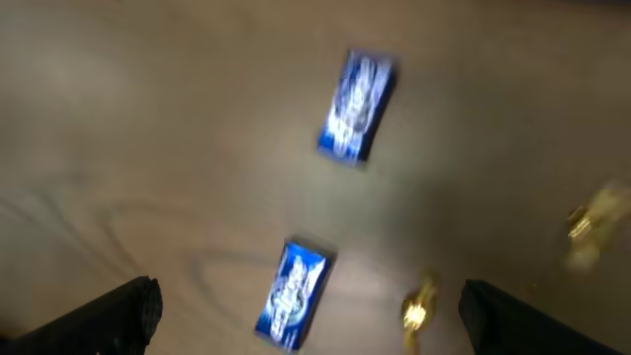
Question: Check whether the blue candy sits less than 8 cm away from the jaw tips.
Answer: no

